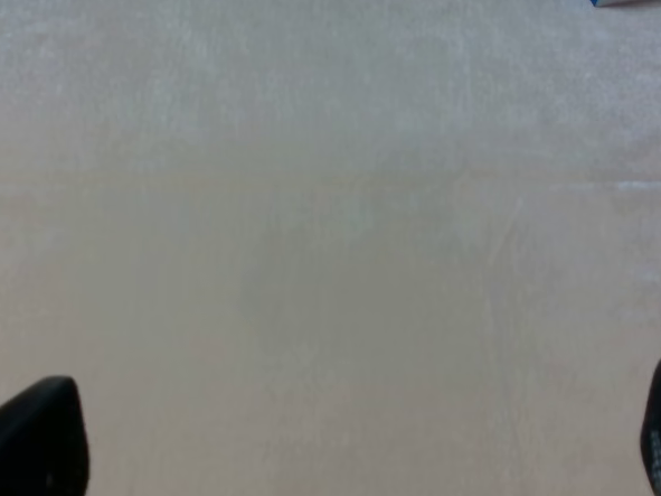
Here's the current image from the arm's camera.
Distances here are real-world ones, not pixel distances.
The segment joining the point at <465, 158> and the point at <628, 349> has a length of 153 millimeters.
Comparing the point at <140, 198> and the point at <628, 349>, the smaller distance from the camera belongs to the point at <628, 349>.
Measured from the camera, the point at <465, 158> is 433 millimeters away.
